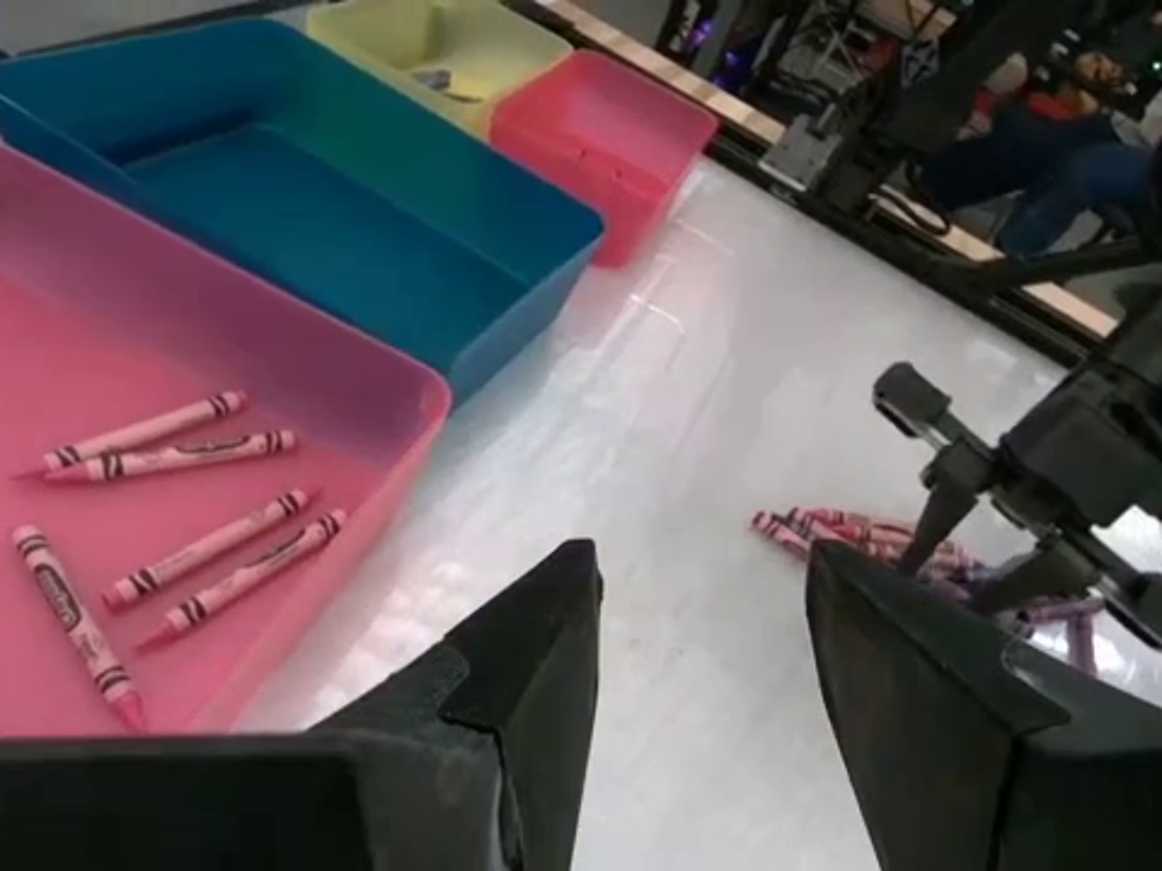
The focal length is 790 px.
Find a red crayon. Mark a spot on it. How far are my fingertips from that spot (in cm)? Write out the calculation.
Where the fingertips would meet: pixel (704, 580), depth ≈ 11.0 cm
Red crayon: pixel (202, 606), depth ≈ 28.6 cm
Forward = object depth - fingertip depth = 28.6 - 11.0 = 17.6 cm
Right of the fingertips ≈ -16.8 cm
Down from the fingertips ≈ 4.1 cm
Distance = √(forward² + right² + down²) = √(17.6² + (-16.8)² + 4.1²) = 24.7 cm
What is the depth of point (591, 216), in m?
0.467
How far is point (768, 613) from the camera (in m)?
0.396
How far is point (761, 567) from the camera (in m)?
0.416
